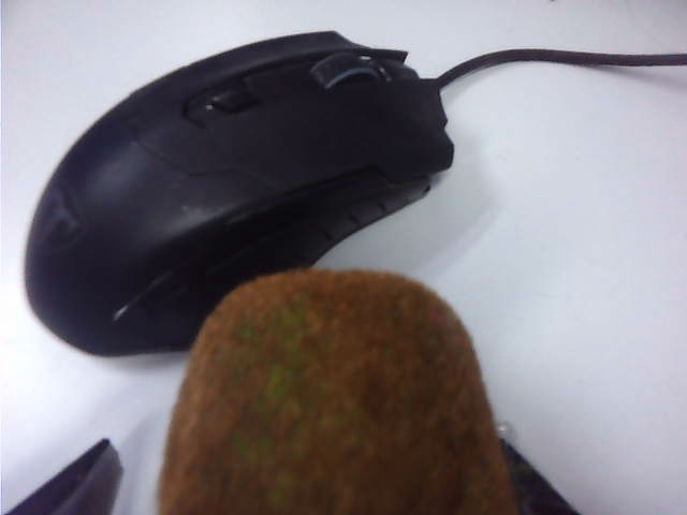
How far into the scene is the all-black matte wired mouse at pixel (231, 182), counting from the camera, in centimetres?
11cm

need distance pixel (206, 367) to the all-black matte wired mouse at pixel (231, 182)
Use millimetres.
45mm

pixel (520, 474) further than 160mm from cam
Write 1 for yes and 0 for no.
0

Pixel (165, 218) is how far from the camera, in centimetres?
11cm

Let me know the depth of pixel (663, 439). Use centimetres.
11cm

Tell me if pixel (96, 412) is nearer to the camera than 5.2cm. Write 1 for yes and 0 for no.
0

